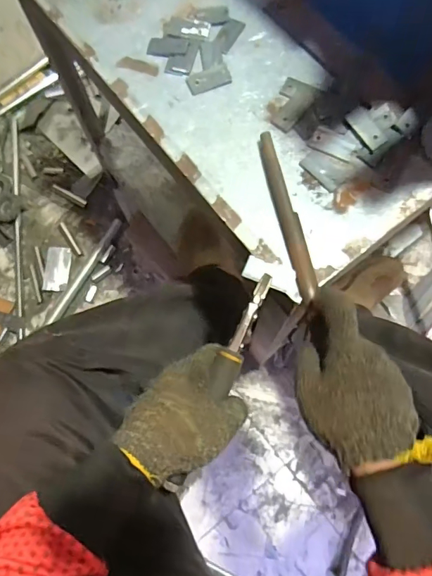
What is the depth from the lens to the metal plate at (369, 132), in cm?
45.5
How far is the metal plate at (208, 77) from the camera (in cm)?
48.6
